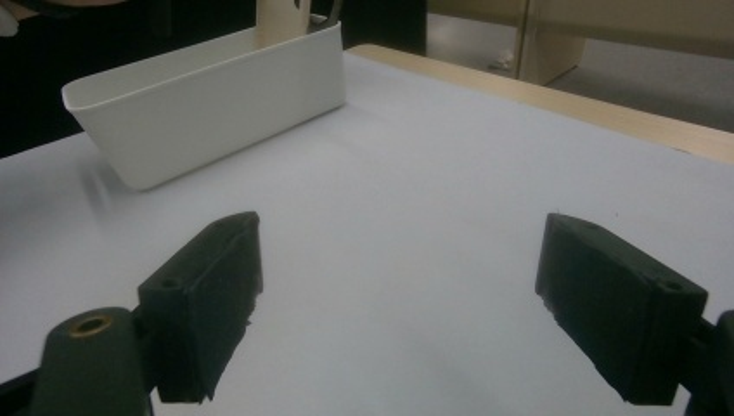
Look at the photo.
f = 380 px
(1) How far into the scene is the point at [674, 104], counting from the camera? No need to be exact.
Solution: 1.67 m
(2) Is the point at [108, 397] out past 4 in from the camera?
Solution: no
